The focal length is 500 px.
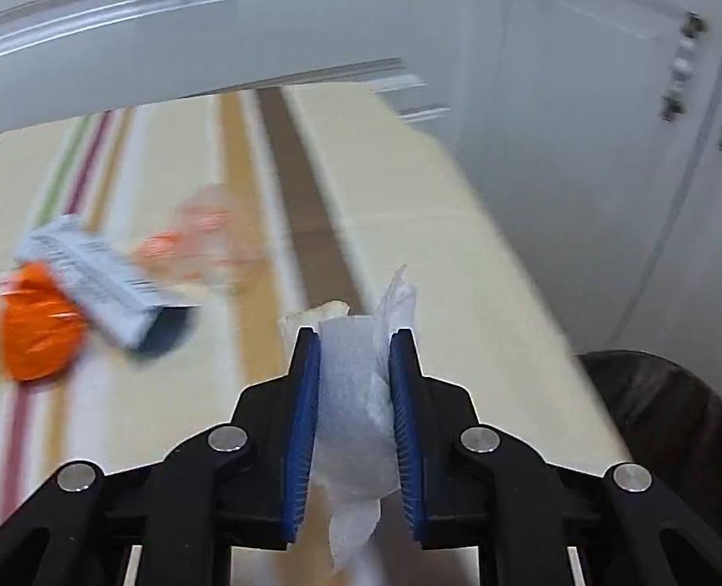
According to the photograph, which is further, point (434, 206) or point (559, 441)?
point (434, 206)

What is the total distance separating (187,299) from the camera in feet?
0.751

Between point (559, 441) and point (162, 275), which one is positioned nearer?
point (559, 441)

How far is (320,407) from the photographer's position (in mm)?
121

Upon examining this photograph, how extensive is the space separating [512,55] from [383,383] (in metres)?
0.648

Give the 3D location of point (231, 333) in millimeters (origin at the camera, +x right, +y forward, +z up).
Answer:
(-57, 216, -19)

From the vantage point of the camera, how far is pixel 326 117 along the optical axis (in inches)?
14.51

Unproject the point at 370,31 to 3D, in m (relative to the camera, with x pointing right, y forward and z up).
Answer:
(0.013, 0.603, 0.350)

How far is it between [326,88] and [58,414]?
346 millimetres

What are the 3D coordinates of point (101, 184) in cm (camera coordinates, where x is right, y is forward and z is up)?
(-17.7, 30.0, 6.9)

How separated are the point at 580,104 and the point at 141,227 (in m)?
0.533

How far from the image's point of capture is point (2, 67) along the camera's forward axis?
40.6cm

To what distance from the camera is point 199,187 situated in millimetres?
296

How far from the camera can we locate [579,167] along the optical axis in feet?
1.951

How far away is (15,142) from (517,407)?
43.8 cm

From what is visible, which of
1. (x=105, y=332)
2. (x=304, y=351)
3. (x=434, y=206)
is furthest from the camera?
(x=434, y=206)

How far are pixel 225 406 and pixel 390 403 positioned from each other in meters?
0.095

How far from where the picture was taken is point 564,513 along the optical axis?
6.8cm

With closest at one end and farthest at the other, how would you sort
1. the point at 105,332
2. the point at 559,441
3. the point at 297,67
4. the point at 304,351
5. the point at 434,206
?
the point at 304,351, the point at 559,441, the point at 105,332, the point at 434,206, the point at 297,67

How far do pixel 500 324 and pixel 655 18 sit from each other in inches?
16.71

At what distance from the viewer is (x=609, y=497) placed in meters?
0.065

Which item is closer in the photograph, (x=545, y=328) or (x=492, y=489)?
(x=492, y=489)

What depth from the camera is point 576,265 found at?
0.668m
